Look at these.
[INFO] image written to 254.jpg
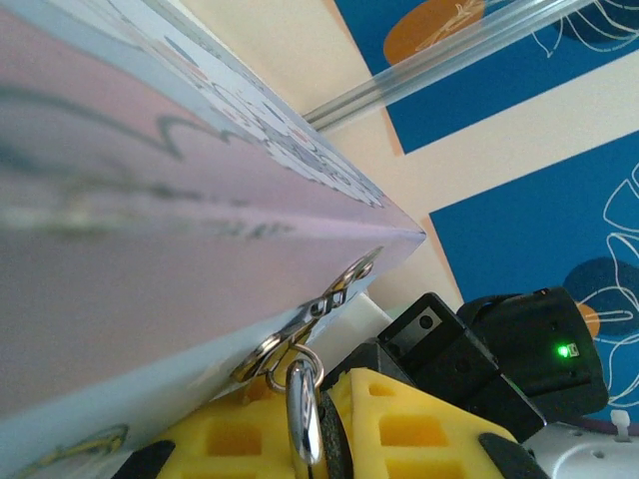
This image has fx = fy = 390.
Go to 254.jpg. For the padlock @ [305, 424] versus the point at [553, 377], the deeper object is the point at [553, 377].
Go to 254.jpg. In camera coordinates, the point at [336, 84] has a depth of 0.65 metres.
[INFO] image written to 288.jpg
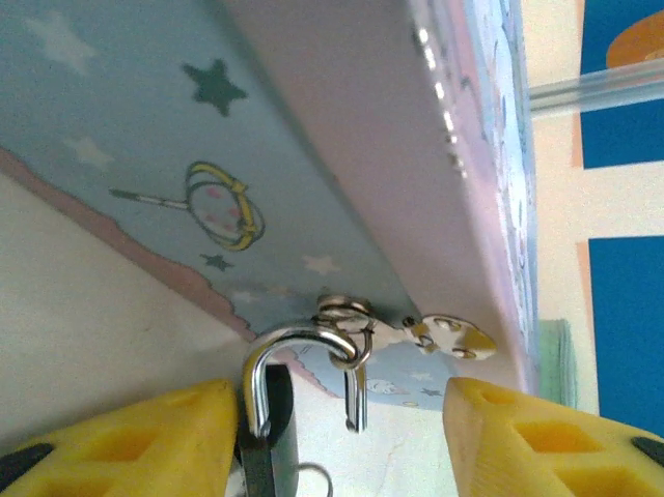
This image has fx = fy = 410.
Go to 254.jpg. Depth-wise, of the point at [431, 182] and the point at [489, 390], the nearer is the point at [489, 390].
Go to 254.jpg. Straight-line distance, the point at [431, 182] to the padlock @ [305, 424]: 0.63 metres.
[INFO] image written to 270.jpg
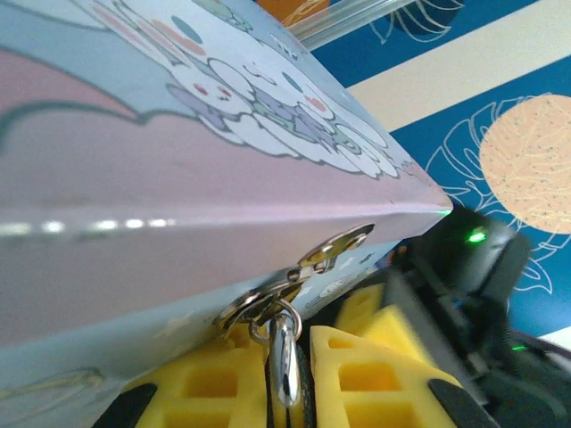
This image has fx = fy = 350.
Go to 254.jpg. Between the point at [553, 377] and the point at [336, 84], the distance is 0.56 metres.
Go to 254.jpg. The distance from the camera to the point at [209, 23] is 0.45 metres.
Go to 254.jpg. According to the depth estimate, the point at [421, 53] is 0.64 metres from the camera.
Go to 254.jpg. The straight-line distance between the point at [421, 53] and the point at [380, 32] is 0.11 metres.
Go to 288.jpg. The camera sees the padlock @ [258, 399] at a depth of 0.09 metres.
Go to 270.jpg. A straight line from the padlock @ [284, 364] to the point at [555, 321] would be 0.69 metres long.
